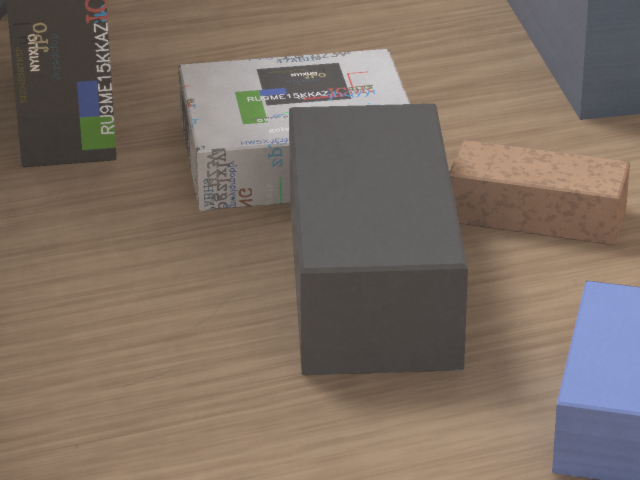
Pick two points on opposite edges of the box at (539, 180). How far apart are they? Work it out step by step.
True span ≈ 3.3 cm
Edge pixels: (532, 233), (543, 150)
Apparent span = sqrt((543 - 532)^2 + (233 - 150)^2) = 84 px
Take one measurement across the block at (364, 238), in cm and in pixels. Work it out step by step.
True span ≈ 5.7 cm
Edge pixels: (293, 241), (461, 236)
Apparent span = sqrt((461 - 293)^2 + (241 - 236)^2) = 168 px
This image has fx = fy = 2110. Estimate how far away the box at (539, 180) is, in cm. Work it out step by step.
Distance = focal length * true span / apparent span = 2110 * 3.3 / 84 = 82.9 cm
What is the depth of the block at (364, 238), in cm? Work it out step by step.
Distance = focal length * true span / apparent span = 2110 * 5.7 / 168 = 71.6 cm
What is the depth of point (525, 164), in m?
0.786
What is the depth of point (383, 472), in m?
0.666
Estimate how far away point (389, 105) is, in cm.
78.0
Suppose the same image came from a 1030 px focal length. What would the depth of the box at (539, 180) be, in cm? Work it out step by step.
Distance = focal length * true span / apparent span = 1030 * 3.3 / 84 = 40.5 cm
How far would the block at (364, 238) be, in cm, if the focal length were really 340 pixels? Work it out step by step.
Distance = focal length * true span / apparent span = 340 * 5.7 / 168 = 11.5 cm
